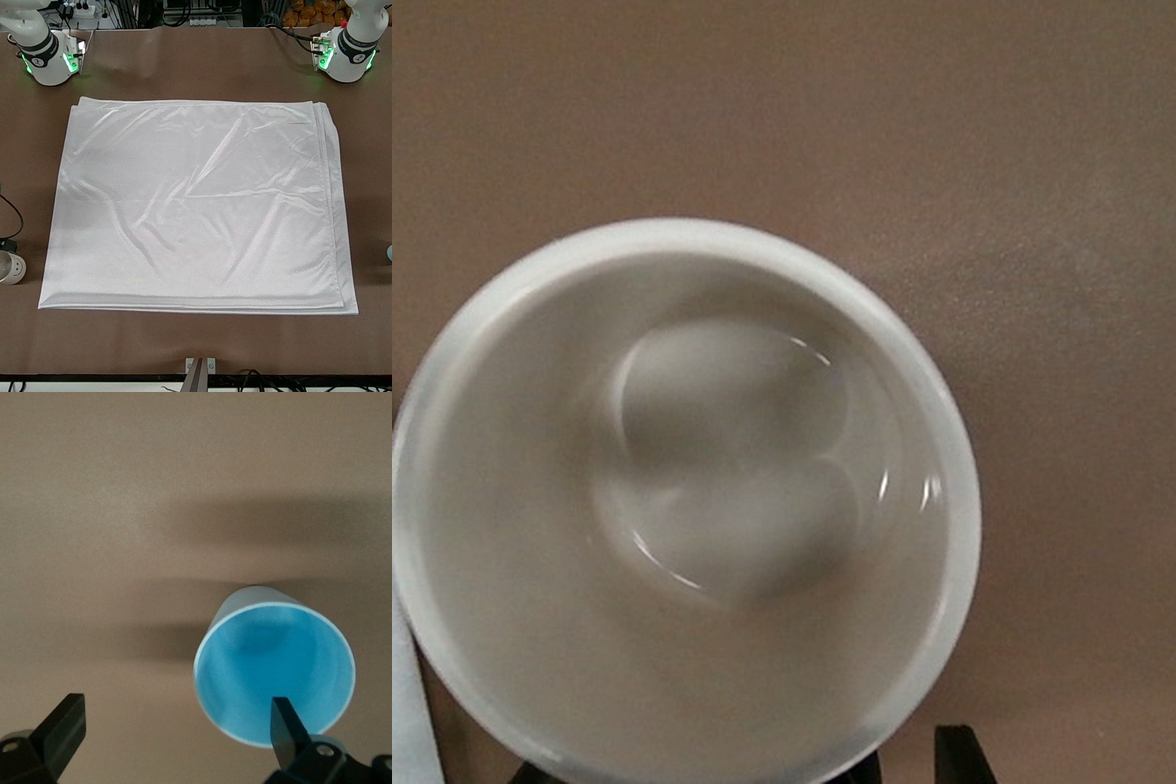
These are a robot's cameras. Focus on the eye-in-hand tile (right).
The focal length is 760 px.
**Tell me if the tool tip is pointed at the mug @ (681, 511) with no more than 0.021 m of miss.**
No.

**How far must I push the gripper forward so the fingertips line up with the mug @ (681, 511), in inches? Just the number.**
2.0

